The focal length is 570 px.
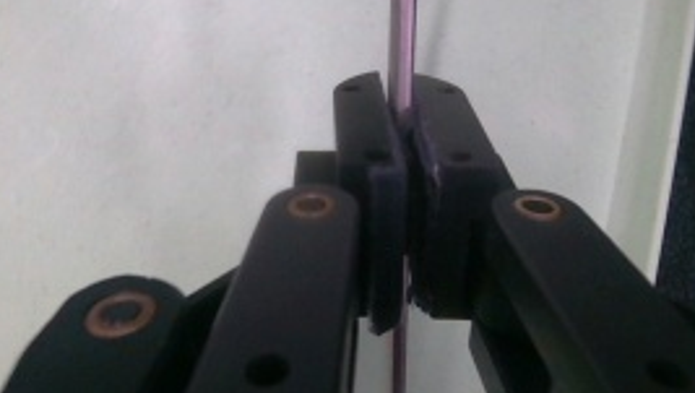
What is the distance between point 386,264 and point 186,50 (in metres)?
0.096

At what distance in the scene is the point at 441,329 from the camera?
0.155m

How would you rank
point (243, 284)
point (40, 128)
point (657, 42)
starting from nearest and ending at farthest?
point (243, 284)
point (40, 128)
point (657, 42)

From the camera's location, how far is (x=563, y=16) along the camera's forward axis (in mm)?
170

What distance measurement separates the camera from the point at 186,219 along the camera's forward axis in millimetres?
150

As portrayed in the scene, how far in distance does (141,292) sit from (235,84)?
97mm

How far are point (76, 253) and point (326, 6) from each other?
9.5 cm

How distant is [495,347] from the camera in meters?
0.085

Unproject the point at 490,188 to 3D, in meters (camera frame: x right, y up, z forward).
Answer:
(0.021, 0.001, 0.085)

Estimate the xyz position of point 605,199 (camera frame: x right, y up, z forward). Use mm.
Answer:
(76, -1, 166)

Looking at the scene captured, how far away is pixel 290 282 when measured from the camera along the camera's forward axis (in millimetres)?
66

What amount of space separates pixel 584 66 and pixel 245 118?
0.103 meters

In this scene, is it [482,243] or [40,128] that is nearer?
[482,243]

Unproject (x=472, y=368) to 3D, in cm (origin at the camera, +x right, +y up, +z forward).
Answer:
(3.4, -4.7, 15.5)

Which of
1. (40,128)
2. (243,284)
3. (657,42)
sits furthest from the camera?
(657,42)

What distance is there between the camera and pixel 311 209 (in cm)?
8.1

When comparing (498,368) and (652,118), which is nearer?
(498,368)

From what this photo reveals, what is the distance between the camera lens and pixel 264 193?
153mm

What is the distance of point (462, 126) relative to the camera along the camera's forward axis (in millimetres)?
96

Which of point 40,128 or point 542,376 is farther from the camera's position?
point 40,128

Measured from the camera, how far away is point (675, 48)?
165 millimetres

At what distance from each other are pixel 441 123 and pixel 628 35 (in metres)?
0.111

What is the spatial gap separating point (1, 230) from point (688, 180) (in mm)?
207
